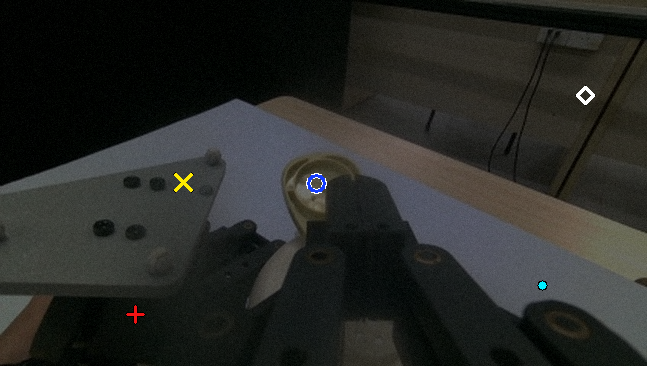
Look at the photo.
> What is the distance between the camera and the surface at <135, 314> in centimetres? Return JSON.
{"estimate_cm": 9}
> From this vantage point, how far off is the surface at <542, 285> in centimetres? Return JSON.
{"estimate_cm": 25}
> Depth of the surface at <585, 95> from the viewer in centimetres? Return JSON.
{"estimate_cm": 112}
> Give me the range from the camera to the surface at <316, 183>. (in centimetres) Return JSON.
{"estimate_cm": 14}
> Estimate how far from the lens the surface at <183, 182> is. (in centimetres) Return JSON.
{"estimate_cm": 10}
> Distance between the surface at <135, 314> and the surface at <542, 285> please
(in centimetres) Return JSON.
{"estimate_cm": 28}
